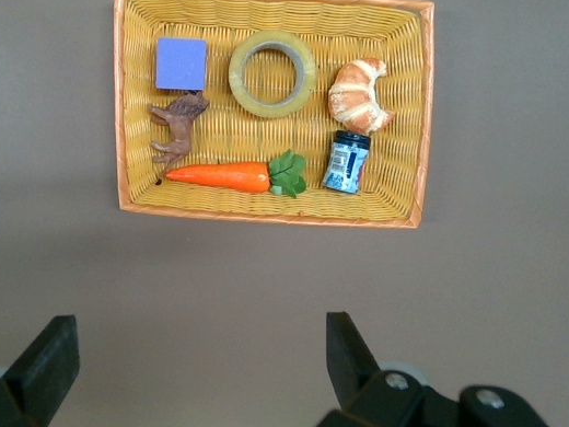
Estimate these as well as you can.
Centering the tool tip on the tape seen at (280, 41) calls for a sideways translation of 7.7cm to the right.
For a straight-on approach to the croissant, shift the end effector 17.1cm to the right and 9.1cm up.
In the gripper's forward direction, the gap from the tips to the croissant measures 38.9cm.
The forward distance from the fingertips along the gripper's axis to the tape is 39.1cm.
